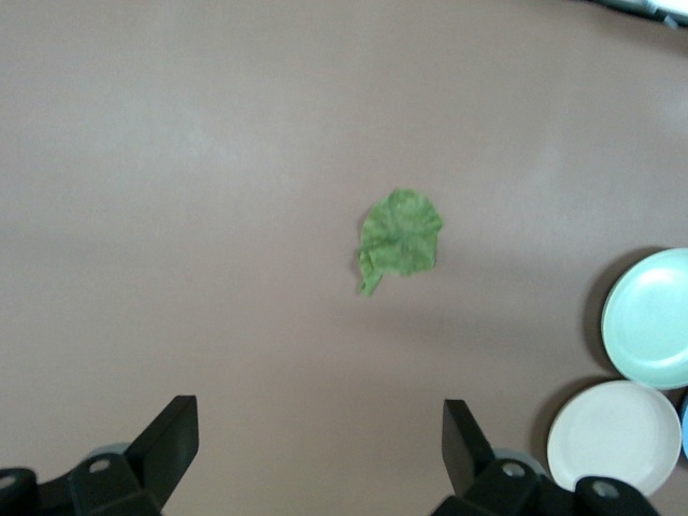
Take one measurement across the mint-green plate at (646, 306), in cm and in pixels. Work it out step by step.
Physical size ≈ 18.1 cm
Opposite edges: (645, 258), (645, 384)
Size in the image = 384 − 258 = 126 px
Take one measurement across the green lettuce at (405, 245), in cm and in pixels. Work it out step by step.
Physical size ≈ 10.3 cm
Opposite edges: (361, 237), (436, 252)
Size in the image = √((436 − 361)² + (252 − 237)²) = 76 px
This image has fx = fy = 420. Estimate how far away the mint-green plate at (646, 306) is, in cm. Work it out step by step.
Distance from the camera = focal length × physical size / size in the image = 420 × 18.1 / 126 = 60.3 cm
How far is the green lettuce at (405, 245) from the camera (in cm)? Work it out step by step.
Distance from the camera = focal length × physical size / size in the image = 420 × 10.3 / 76 = 56.9 cm
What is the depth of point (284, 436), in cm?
59.7
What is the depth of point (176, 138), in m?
0.530
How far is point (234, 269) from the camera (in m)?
0.558
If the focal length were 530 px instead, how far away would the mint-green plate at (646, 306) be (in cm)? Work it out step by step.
Distance from the camera = focal length × physical size / size in the image = 530 × 18.1 / 126 = 76.1 cm
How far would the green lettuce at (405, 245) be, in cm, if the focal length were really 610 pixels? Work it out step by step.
Distance from the camera = focal length × physical size / size in the image = 610 × 10.3 / 76 = 82.7 cm
